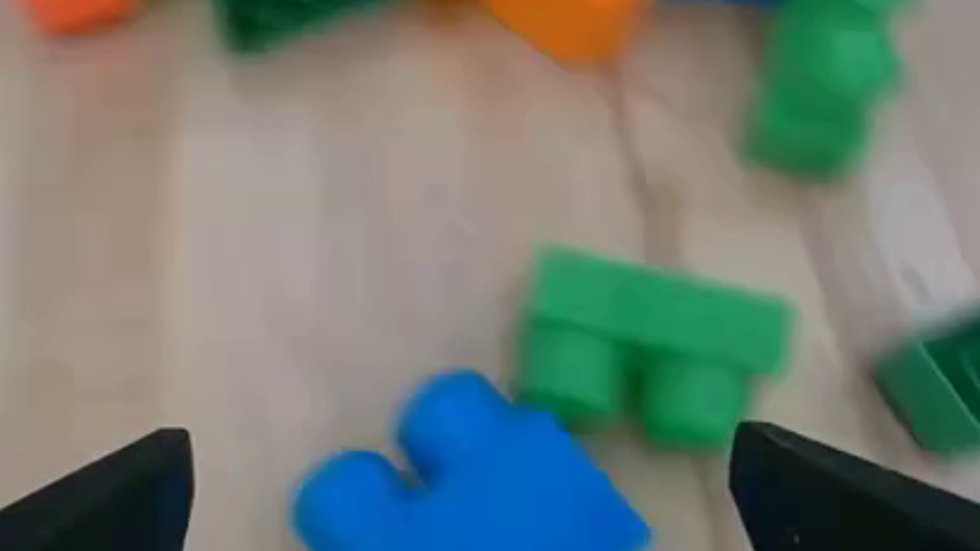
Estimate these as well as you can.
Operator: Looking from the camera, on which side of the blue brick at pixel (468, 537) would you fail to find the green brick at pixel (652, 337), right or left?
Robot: Left
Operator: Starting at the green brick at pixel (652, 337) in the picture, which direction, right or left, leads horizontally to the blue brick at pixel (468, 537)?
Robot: Left
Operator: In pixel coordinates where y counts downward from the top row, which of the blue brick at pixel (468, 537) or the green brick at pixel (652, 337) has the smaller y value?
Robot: The green brick
